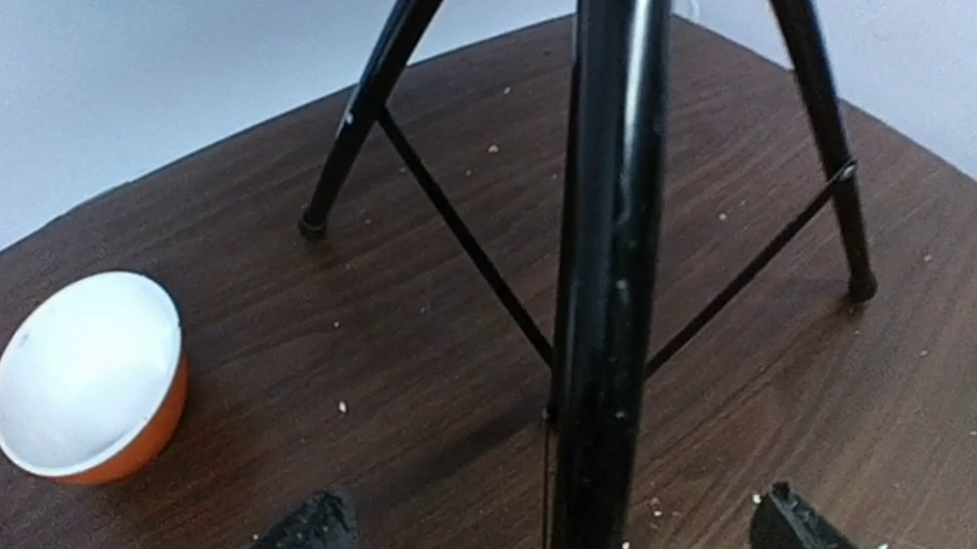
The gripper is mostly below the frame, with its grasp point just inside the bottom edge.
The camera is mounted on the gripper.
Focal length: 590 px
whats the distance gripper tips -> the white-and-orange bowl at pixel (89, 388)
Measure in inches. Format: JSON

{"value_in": 11.4}

